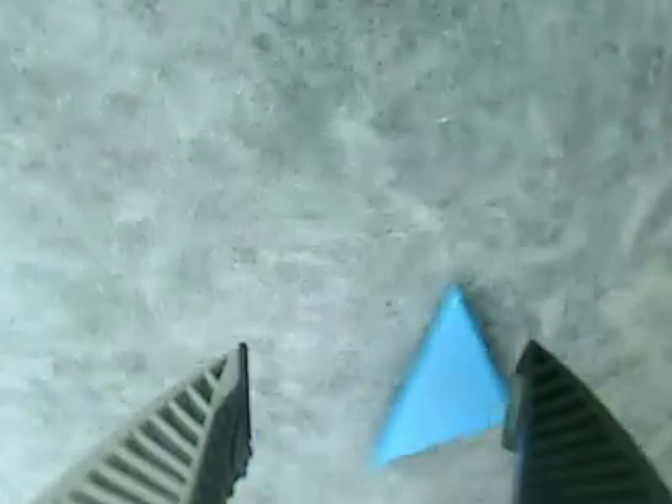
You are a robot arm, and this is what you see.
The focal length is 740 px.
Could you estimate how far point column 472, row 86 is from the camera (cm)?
It's roughly 14 centimetres from the lens.
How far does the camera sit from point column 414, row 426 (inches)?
Its depth is about 7 inches.
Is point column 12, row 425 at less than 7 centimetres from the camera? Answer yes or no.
No.
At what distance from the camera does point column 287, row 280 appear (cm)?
That's 16 centimetres.
